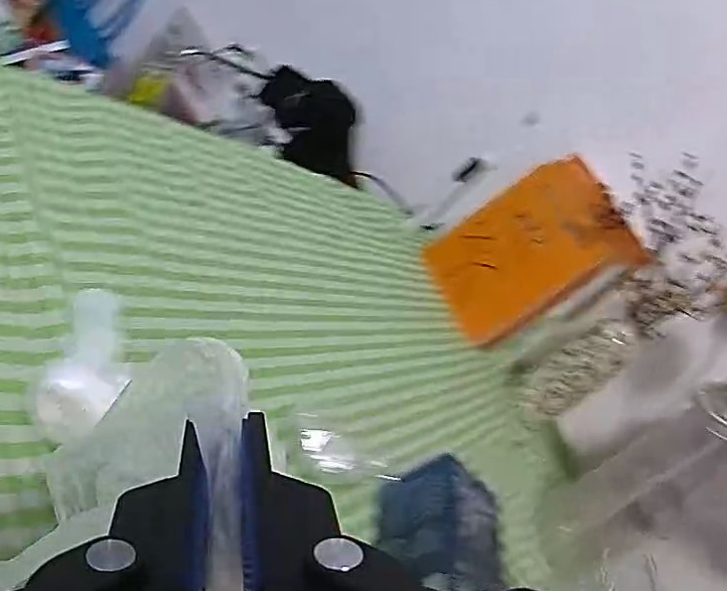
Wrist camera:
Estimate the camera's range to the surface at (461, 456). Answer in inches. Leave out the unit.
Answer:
21.4
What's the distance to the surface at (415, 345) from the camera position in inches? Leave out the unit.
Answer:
24.0
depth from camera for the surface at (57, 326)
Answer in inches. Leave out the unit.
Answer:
10.4
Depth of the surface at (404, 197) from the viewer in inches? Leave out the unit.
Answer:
39.0
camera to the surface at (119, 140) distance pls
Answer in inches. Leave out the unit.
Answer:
16.1
